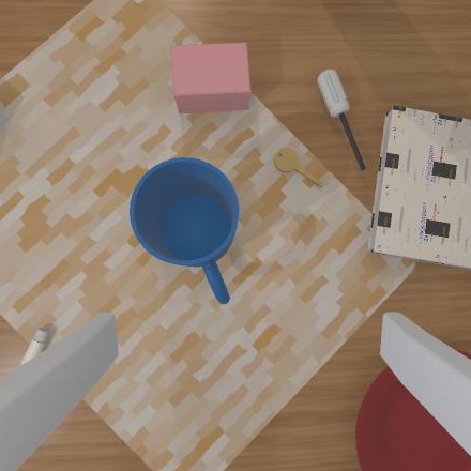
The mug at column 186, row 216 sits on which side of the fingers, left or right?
left
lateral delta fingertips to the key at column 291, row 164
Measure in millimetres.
right by 44
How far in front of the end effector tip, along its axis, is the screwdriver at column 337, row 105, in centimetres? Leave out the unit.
25.4
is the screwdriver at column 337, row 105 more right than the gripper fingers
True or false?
true
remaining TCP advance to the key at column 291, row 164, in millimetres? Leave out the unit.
251
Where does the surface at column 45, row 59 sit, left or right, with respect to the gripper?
left
